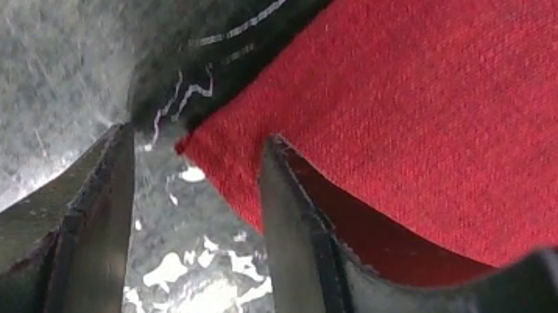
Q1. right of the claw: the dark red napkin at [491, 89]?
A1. yes

